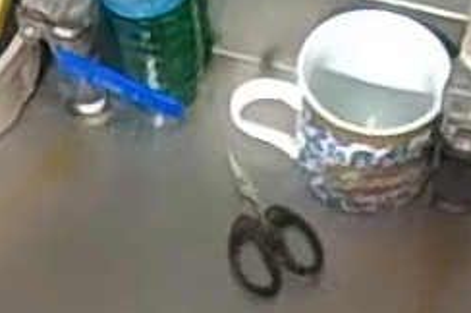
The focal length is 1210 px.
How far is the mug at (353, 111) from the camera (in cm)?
75.6
